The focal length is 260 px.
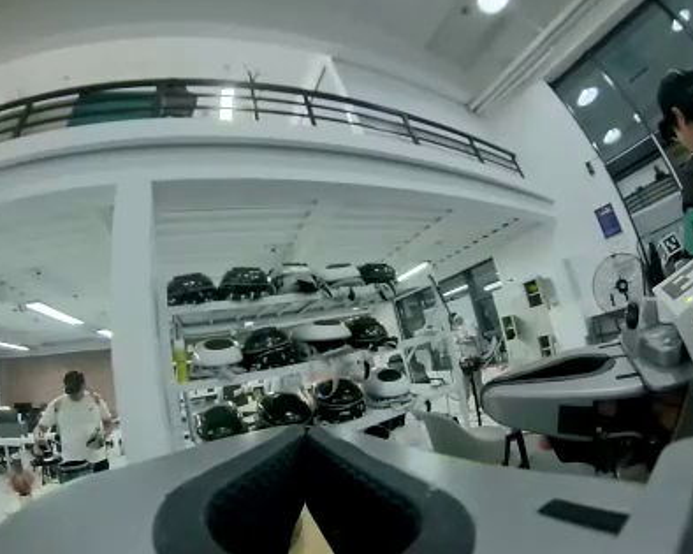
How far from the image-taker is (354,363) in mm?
1582

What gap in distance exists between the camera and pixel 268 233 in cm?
286.6

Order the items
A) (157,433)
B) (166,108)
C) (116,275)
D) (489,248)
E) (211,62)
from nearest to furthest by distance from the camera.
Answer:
(157,433), (116,275), (166,108), (211,62), (489,248)

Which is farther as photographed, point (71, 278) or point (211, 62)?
point (211, 62)

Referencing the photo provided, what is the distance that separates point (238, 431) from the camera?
1.300 metres

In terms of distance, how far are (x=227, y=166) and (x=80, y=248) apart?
1.924 metres

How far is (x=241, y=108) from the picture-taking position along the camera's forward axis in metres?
2.051

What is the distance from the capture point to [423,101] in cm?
378.6

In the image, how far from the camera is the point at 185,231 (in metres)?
2.330

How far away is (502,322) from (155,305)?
4.997m

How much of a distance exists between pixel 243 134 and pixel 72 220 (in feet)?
5.331

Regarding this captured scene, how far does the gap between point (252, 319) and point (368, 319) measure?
2.919 ft

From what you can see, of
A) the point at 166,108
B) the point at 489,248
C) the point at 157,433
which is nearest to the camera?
the point at 157,433

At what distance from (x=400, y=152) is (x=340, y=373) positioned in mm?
1848

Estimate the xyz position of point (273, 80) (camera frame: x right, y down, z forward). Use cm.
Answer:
(-98.7, -298.9, 342.1)

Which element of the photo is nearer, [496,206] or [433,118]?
[496,206]

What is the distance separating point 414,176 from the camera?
2321mm

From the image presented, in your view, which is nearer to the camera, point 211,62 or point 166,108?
point 166,108

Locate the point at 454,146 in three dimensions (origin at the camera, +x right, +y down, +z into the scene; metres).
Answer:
(1.471, -1.731, 3.358)

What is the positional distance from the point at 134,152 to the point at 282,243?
6.650 feet

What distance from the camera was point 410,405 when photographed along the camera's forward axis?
1663mm

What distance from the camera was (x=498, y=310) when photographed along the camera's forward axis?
14.758 ft

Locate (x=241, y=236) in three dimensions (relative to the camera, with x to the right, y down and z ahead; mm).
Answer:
(-1141, -462, 2769)
